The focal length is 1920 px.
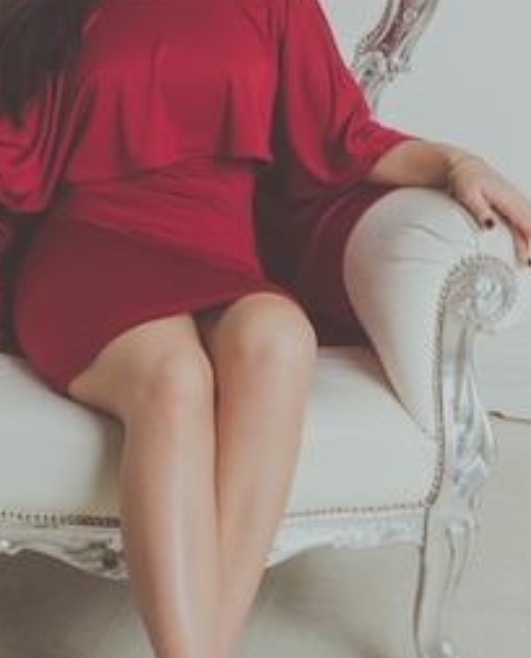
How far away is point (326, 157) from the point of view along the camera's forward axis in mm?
2644

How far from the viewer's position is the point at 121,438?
2.29 meters

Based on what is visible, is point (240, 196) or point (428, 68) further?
point (428, 68)

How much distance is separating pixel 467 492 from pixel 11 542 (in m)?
0.56

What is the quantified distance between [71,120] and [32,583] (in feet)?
2.24

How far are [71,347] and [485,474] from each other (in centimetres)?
53

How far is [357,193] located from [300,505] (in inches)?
19.3

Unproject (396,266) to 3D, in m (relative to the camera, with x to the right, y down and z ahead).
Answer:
(0.16, -0.08, 2.39)

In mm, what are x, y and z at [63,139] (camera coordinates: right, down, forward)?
(-273, -257, 2587)

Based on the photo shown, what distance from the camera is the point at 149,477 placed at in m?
2.19

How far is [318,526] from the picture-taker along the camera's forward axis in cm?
236

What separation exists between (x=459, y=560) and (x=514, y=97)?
1.13m

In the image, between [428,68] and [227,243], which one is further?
[428,68]

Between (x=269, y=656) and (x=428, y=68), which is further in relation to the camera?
(x=428, y=68)

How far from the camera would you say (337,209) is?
260 centimetres

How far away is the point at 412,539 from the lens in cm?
242

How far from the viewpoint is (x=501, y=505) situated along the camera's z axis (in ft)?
10.2

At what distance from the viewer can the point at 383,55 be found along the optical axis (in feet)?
9.18

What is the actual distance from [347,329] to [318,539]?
34 centimetres

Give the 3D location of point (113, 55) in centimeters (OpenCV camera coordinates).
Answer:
(-20, -37, 255)

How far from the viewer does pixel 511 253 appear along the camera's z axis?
2373 mm
